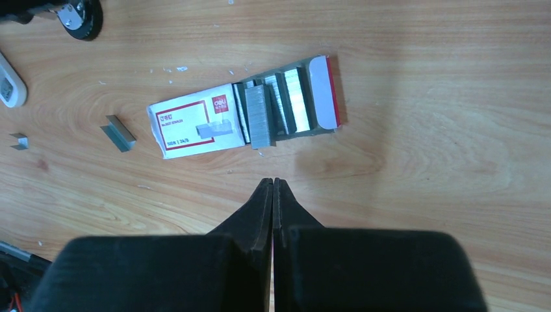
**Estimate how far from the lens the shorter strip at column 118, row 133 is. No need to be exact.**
roughly 9 inches

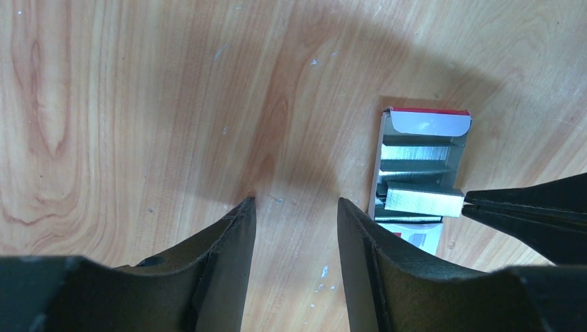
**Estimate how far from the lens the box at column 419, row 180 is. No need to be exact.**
roughly 6 inches

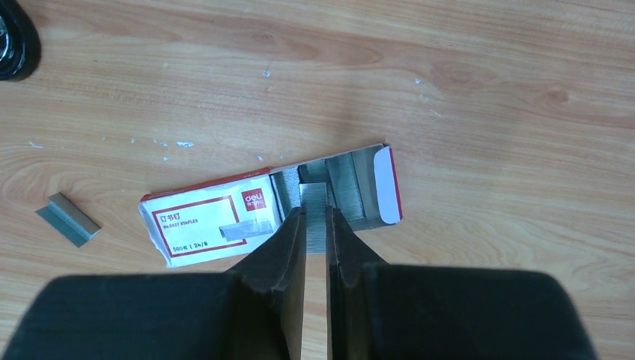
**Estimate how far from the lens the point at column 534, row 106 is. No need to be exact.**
roughly 6 inches

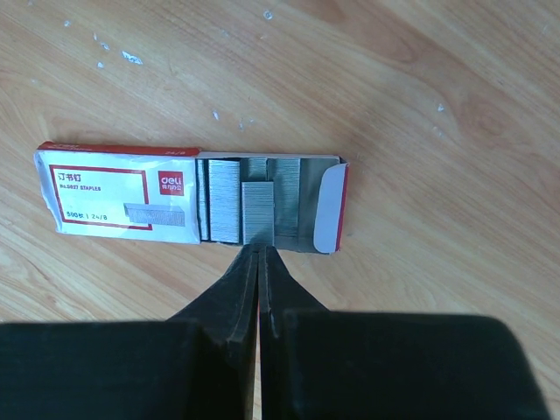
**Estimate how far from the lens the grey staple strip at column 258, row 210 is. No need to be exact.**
roughly 6 inches

